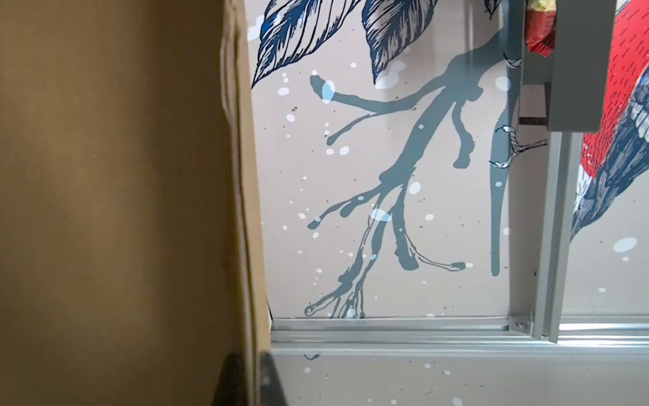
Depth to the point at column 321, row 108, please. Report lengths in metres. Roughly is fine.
0.56 metres.

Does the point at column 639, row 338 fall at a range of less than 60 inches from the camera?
Yes.

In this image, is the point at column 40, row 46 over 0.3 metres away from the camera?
No.

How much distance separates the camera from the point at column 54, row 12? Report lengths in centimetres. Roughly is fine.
13 centimetres.

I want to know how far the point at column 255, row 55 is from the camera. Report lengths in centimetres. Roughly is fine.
52 centimetres.

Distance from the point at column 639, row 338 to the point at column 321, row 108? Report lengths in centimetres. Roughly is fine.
55 centimetres.

